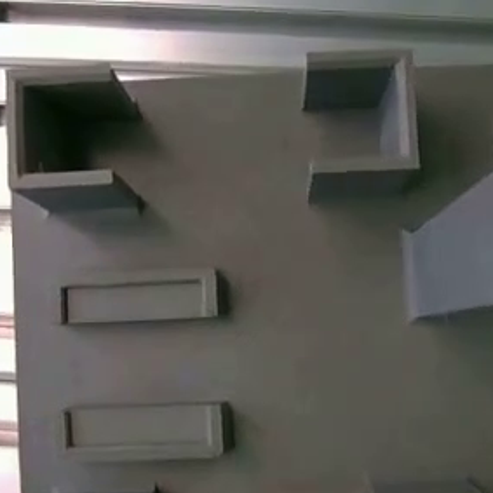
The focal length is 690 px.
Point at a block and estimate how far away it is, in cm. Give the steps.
Pixel: (101, 295)
Edges: (62, 300), (217, 292)
Size in the image = sqrt((217 - 62)**2 + (300 - 292)**2) = 155 px
True size ~ 5.4 cm
Distance from the camera = focal length * true size / size in the image = 690 * 5.4 / 155 = 24.0 cm
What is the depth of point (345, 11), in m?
0.26
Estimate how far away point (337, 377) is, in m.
0.24
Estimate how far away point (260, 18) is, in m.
0.26
